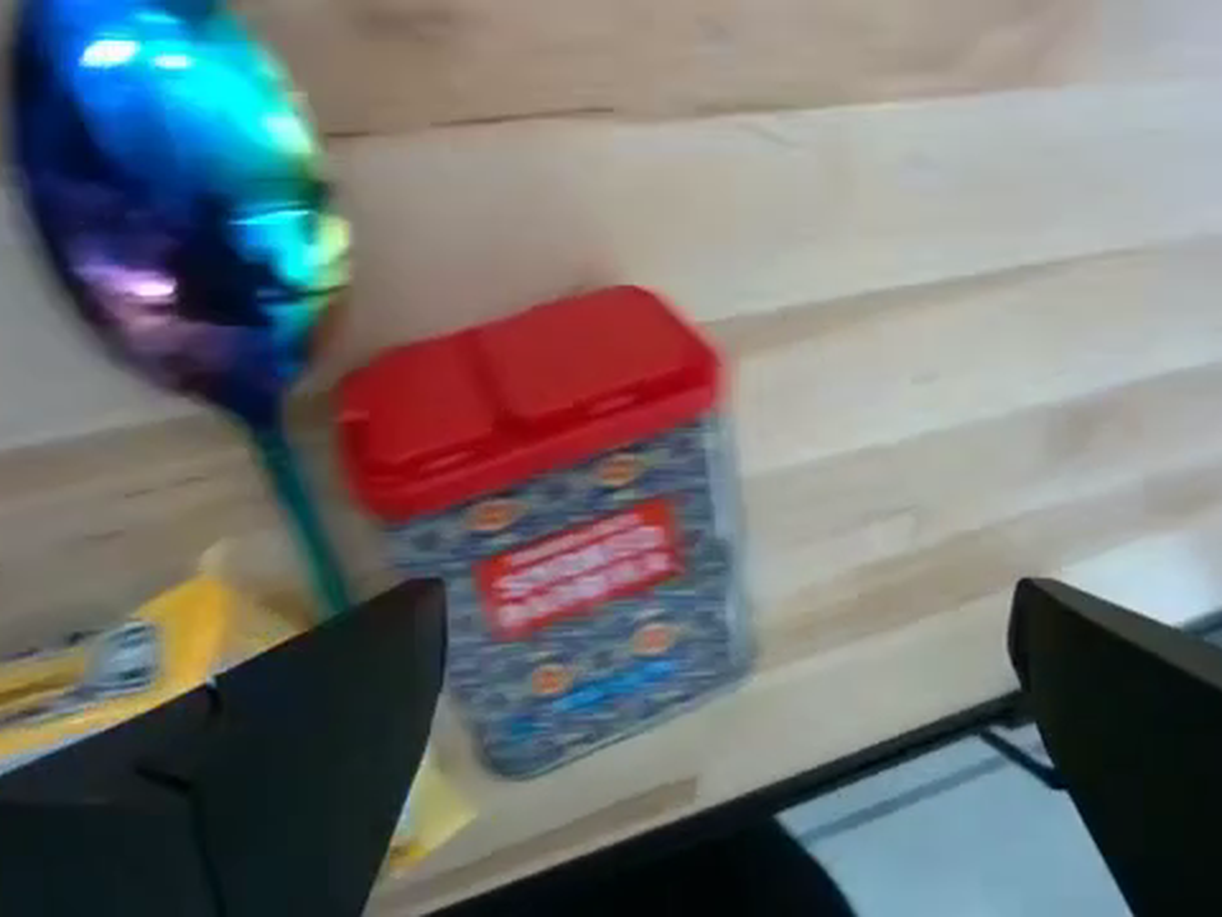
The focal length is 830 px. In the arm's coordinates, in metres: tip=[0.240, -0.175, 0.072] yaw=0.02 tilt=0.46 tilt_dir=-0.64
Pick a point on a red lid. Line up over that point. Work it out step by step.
Red lid: at (533, 393)
Going straight down, the gripper lands at: (637, 453)
Offset right in the image ≈ -0.015 m
Offset up in the image ≈ 0.010 m
Image right, in the arm's axes = (cos(yaw), sin(yaw)) = (cos(0.02), sin(0.02)) = (1.000, 0.020)
Image up, in the arm's axes = (-sin(yaw), cos(yaw)) = (-0.020, 1.000)
Move = offset right * image right + offset up * image up = -0.015 * (1.000, 0.020) + 0.010 * (-0.020, 1.000) = (-0.015, 0.010) m
New position = tip + move = (0.240, -0.175) + (-0.015, 0.010) = (0.225, -0.165) m
Length of the move = sqrt((-0.015)^2 + 0.010^2) = 0.018 m
Lined up already (within 0.02 m)? 0.018 < 0.02, so yes
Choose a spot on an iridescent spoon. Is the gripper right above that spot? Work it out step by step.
Iridescent spoon: at (184, 217)
Going straight down, the gripper lands at: (637, 453)
Offset right in the image ≈ -0.059 m
Offset up in the image ≈ 0.039 m
Image right, in the arm's axes = (cos(yaw), sin(yaw)) = (cos(0.02), sin(0.02)) = (1.000, 0.020)
Image up, in the arm's axes = (-sin(yaw), cos(yaw)) = (-0.020, 1.000)
Move = offset right * image right + offset up * image up = -0.059 * (1.000, 0.020) + 0.039 * (-0.020, 1.000) = (-0.060, 0.038) m
New position = tip + move = (0.240, -0.175) + (-0.060, 0.038) = (0.180, -0.137) m
Length of the move = sqrt((-0.060)^2 + 0.038^2) = 0.071 m
Lined up (within 0.02 m)? 0.071 >= 0.02, so no
